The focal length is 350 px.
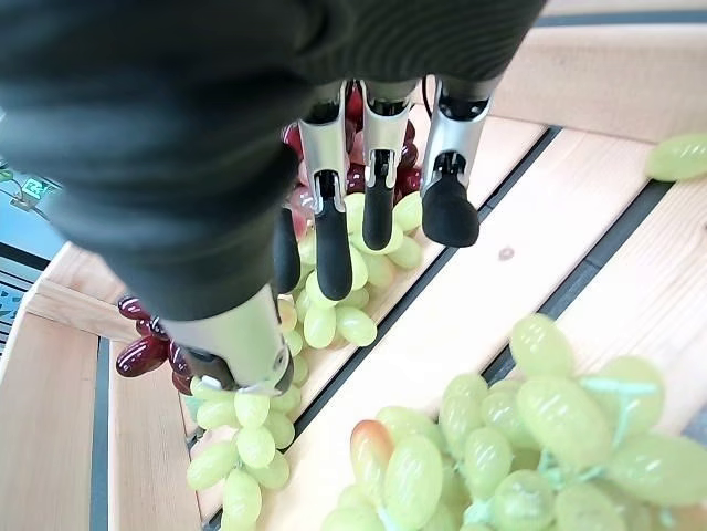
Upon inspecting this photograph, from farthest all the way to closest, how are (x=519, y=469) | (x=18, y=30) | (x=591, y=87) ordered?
1. (x=591, y=87)
2. (x=519, y=469)
3. (x=18, y=30)

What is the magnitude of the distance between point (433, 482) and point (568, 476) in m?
0.047

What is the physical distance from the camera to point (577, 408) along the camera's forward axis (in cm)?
12.7

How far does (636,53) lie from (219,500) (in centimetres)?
34.6

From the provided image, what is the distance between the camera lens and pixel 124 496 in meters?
0.222

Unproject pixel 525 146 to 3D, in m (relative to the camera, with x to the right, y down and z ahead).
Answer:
(0.128, -0.093, 0.239)

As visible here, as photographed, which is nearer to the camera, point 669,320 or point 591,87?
point 669,320

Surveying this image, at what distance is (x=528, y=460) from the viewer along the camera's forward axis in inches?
5.54

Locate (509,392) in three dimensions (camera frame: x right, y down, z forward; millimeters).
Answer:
(77, 48, 155)

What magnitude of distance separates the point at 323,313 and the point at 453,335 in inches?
3.08

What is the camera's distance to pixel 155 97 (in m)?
0.040

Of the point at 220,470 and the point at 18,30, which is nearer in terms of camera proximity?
the point at 18,30

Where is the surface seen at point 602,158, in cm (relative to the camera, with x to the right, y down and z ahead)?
(15.2, -7.1, 20.0)

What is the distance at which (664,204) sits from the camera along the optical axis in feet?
0.556

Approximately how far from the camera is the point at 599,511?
0.380 ft

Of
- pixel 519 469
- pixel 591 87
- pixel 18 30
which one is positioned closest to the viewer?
pixel 18 30

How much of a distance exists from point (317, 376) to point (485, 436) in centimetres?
12.5

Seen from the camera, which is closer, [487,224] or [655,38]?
[655,38]

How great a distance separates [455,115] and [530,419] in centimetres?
11.4

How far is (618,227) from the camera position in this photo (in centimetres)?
17.9

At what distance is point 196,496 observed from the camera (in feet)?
0.836

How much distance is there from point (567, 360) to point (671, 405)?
37 millimetres

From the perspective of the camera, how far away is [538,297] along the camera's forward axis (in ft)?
0.608
